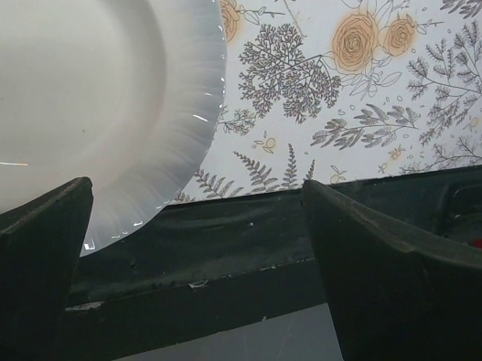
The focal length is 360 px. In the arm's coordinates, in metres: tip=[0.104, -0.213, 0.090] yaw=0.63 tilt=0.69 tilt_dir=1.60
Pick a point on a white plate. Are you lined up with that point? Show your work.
White plate: at (69, 41)
Spot straight below the gripper: (164, 157)
Gap right in the picture ≈ -0.038 m
Gap up in the picture ≈ 0.056 m
Picture right, in the arm's axes = (cos(yaw), sin(yaw)) = (cos(0.63), sin(0.63)) = (0.808, 0.589)
Picture up, in the arm's axes = (-sin(yaw), cos(yaw)) = (-0.589, 0.808)
Move = gap right × picture right + gap up × picture up = -0.038 × (0.808, 0.589) + 0.056 × (-0.589, 0.808) = (-0.064, 0.023) m
Goal = tip + move = (0.104, -0.213) + (-0.064, 0.023) = (0.040, -0.190) m
Distance to move = √((-0.064)² + 0.023²) = 0.068 m
Lined up (within 0.02 m)? 0.068 ≥ 0.02, so no
